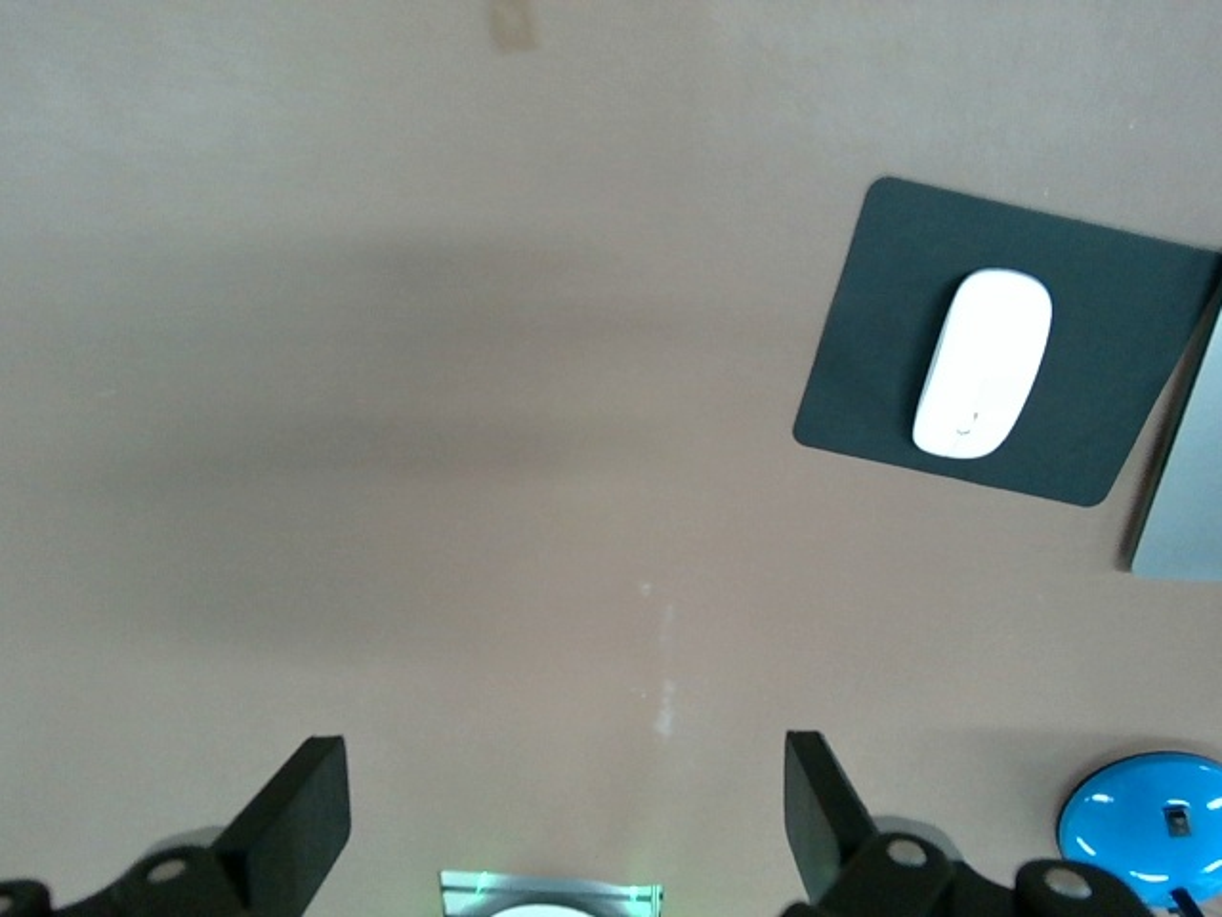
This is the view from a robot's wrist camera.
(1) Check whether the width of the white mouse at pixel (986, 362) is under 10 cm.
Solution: yes
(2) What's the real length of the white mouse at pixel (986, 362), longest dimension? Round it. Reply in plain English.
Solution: The true length of the white mouse at pixel (986, 362), not its pixel size, is 11 cm.
